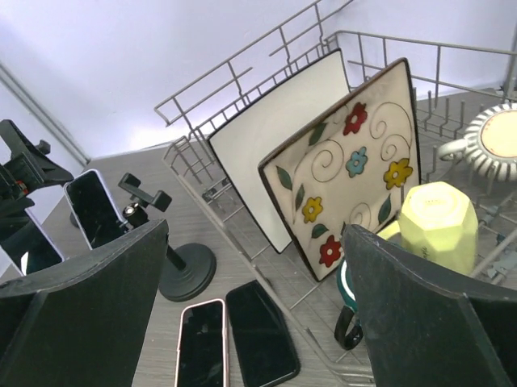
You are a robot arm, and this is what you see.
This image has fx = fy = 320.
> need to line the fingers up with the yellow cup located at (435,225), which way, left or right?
right
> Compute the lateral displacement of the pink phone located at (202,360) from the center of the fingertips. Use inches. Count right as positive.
-3.0
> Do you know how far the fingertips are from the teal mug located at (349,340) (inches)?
10.5
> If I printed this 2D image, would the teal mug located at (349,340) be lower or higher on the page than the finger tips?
lower
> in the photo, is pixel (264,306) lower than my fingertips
yes
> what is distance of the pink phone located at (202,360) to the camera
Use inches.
17.1
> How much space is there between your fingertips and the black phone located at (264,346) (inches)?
13.0
